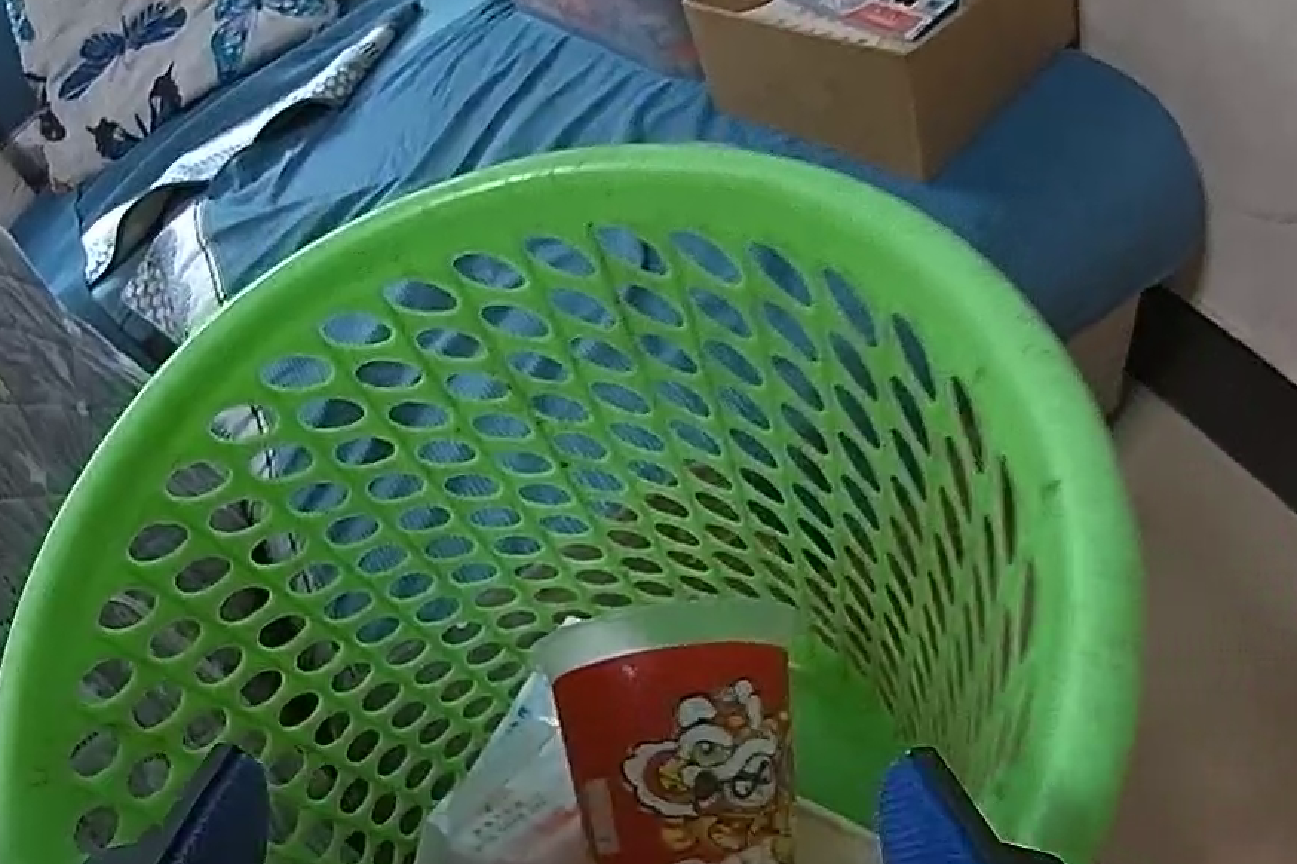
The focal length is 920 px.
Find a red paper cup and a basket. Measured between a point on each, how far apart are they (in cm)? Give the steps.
Red paper cup: at (686, 818), depth ≈ 25.0 cm
Basket: at (1085, 508), depth ≈ 13.8 cm
Gap in the image plane ≈ 10.3 cm
Depth gap = 25.0 - 13.8 = 11.2 cm
Total distance = √(gap in the image plane² + depth gap²) = √(10.3² + 11.2²) = 15.2 cm
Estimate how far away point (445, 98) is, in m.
0.866
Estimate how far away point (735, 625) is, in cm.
27.0
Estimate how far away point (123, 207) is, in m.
1.058
